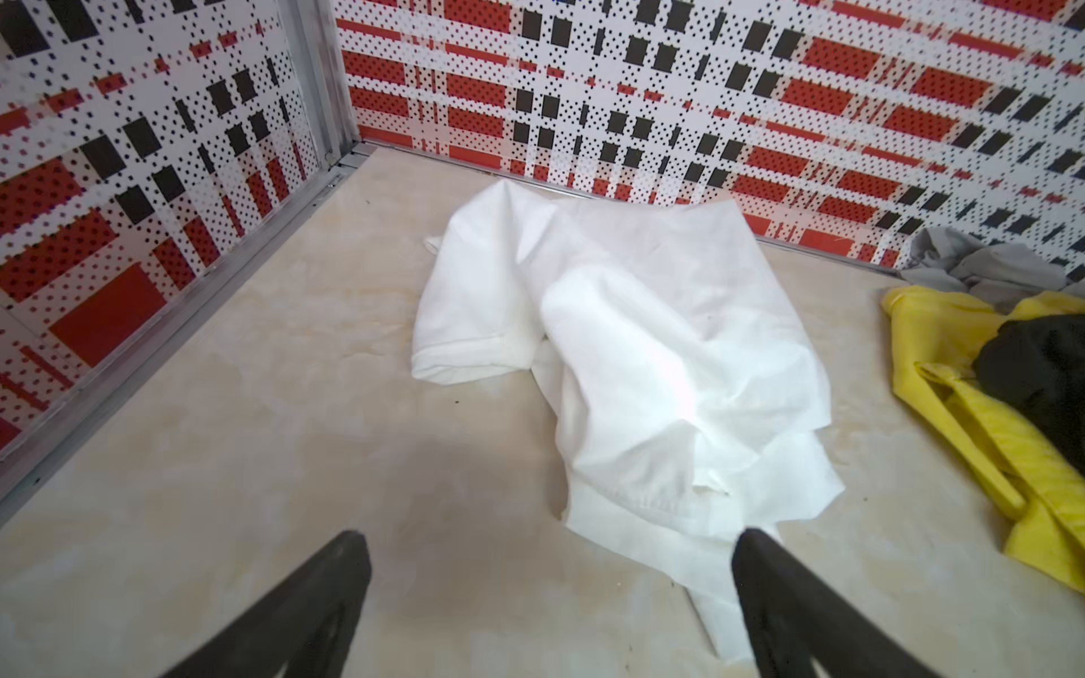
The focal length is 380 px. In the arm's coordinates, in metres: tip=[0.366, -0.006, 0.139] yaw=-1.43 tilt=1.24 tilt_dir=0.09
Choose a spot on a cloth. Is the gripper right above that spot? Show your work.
Cloth: at (634, 302)
Going straight down, the gripper lands at: (508, 641)
Offset right in the picture: about 0.058 m
Offset up in the picture: about 0.136 m
Picture right, in the arm's axes = (cos(yaw), sin(yaw)) = (cos(-1.43), sin(-1.43)) = (0.140, -0.990)
Picture up, in the arm's axes = (-sin(yaw), cos(yaw)) = (0.990, 0.140)
Move = offset right * picture right + offset up * picture up = 0.058 * (0.140, -0.990) + 0.136 * (0.990, 0.140) = (0.143, -0.038) m
New position = tip + move = (0.366, -0.006) + (0.143, -0.038) = (0.509, -0.044) m
Distance to move = sqrt(0.143^2 + (-0.038)^2) = 0.148 m
Lined up (within 0.02 m)? 0.148 >= 0.02, so no
